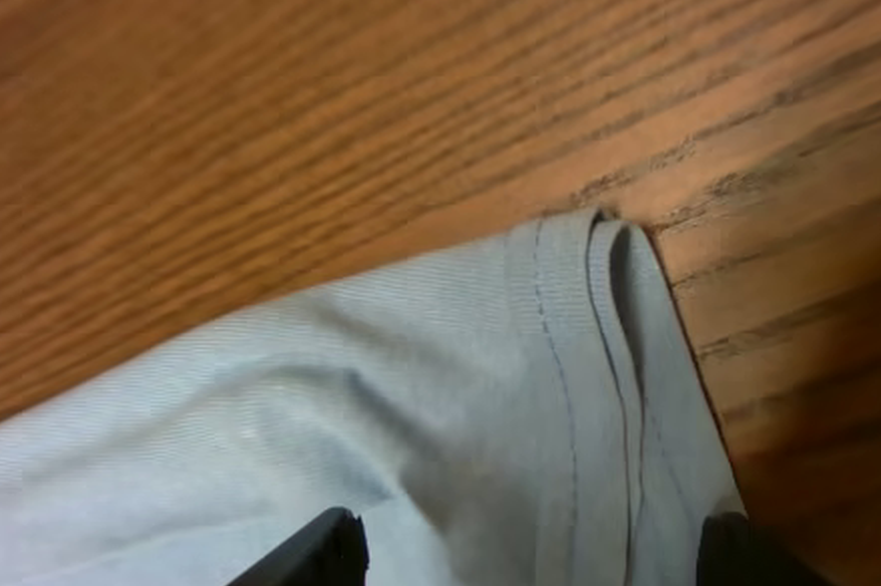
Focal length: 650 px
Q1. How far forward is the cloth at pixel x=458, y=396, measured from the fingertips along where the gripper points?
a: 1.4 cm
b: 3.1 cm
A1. b

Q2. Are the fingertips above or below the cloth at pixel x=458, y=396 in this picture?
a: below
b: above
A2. a

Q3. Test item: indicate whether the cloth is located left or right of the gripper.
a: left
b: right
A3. a

